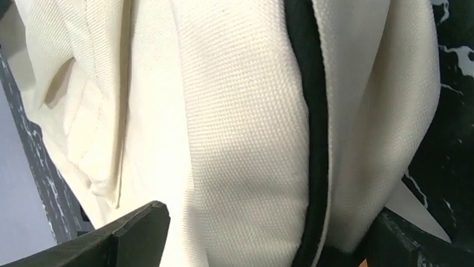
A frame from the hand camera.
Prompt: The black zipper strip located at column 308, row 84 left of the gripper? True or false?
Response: False.

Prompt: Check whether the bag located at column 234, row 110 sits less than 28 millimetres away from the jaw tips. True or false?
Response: False.

